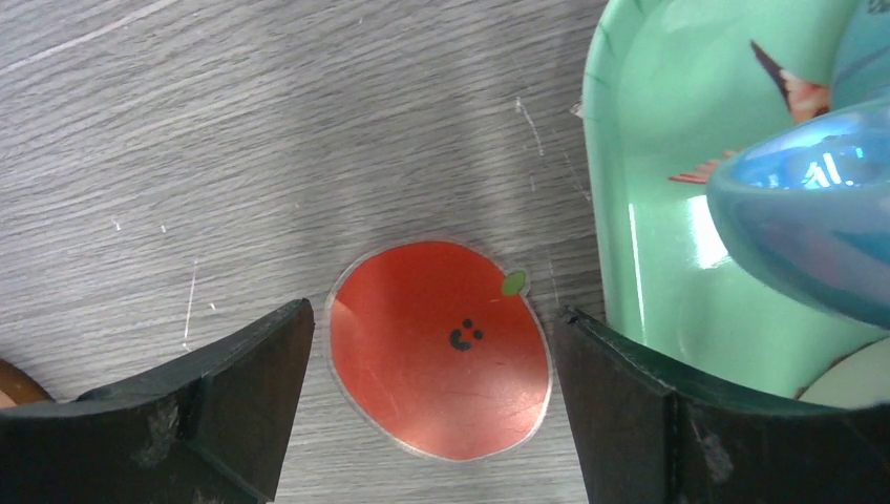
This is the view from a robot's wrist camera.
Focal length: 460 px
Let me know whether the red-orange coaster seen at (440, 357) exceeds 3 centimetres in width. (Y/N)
Y

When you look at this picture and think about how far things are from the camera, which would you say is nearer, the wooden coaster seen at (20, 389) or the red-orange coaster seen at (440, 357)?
red-orange coaster

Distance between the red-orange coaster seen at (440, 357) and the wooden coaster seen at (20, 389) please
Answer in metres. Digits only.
0.193

